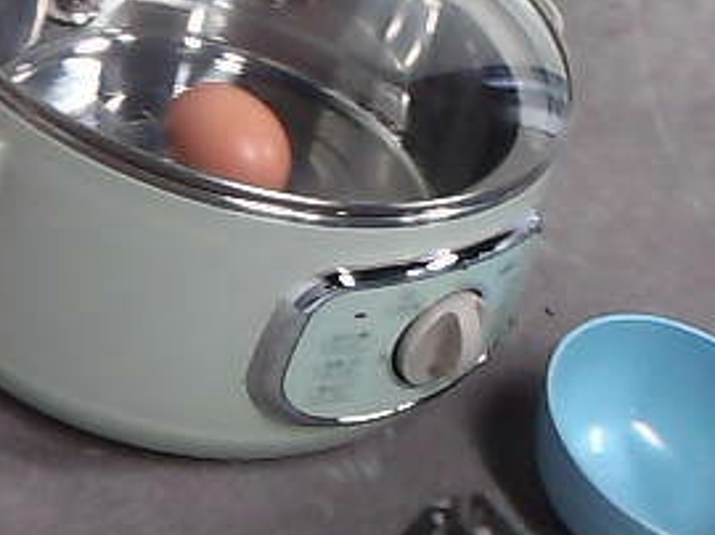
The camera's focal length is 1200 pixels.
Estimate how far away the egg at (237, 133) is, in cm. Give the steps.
Real size ≈ 5.0 cm
Endpoints: (166, 118), (290, 145)
Apparent size = √((290 − 166)² + (145 − 118)²) = 127 px
Distance from the camera = focal length × real size / apparent size = 1200 × 5.0 / 127 = 47.2 cm
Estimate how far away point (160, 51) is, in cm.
48.8
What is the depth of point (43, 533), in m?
0.40
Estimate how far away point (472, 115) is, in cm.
49.6
